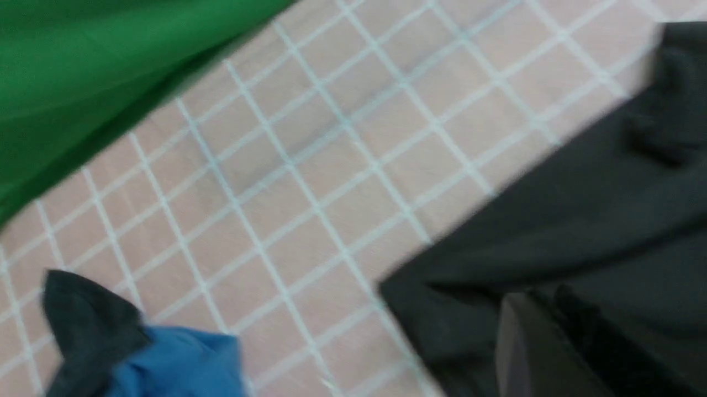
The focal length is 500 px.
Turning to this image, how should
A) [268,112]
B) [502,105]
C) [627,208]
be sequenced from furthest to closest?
[268,112] > [502,105] > [627,208]

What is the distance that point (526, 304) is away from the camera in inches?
4.20

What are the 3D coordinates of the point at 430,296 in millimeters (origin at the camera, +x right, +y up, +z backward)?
(44, -54, -289)

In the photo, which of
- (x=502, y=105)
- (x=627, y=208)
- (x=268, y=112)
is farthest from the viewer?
(x=268, y=112)

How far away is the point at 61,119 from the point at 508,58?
0.318 m

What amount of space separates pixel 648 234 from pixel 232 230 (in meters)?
0.249

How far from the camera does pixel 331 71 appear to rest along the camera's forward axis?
1.139 feet

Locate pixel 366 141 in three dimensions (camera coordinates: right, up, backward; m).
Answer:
(0.008, 0.041, -0.326)

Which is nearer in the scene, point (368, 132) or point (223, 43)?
point (368, 132)

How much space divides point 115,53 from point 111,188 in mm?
99

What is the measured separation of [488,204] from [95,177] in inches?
11.57

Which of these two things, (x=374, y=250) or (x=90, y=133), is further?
(x=90, y=133)

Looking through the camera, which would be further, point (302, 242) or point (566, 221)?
point (302, 242)

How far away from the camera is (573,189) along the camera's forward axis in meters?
0.281

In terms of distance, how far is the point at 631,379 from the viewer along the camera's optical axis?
0.280 feet

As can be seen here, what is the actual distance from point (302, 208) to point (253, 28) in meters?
0.150

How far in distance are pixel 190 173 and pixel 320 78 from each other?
11.6cm

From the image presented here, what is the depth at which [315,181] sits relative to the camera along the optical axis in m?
0.329

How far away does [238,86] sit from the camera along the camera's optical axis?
0.368 metres

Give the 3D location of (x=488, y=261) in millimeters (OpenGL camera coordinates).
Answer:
(76, -32, -284)

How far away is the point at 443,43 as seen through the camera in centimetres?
32.7

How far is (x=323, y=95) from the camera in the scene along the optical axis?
0.344 metres

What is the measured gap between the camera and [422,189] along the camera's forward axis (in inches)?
12.07
